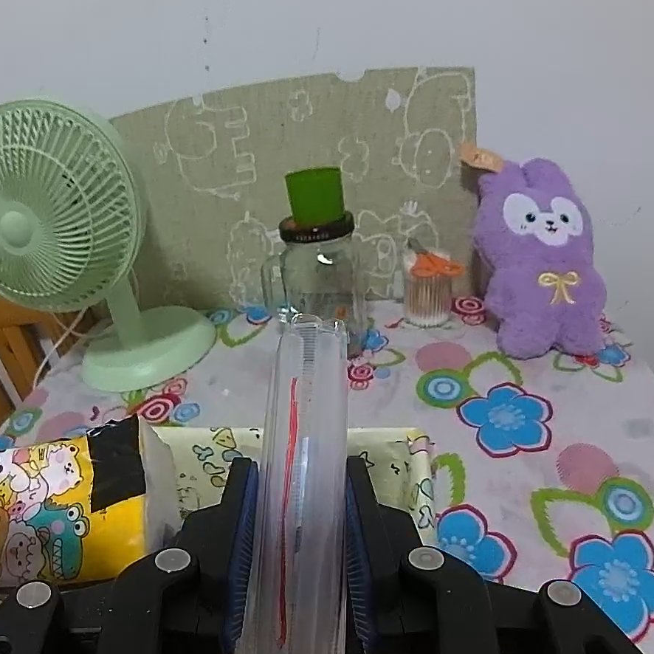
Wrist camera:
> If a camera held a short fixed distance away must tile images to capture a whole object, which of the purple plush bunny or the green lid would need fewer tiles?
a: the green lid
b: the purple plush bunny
a: the green lid
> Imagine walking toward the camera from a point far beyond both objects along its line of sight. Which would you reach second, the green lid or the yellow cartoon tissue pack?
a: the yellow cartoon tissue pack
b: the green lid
a: the yellow cartoon tissue pack
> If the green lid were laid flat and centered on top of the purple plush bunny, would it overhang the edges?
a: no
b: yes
a: no
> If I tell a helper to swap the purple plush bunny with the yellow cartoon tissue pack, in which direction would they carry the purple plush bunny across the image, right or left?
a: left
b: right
a: left
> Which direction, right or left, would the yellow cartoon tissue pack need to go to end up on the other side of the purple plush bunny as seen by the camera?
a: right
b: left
a: right
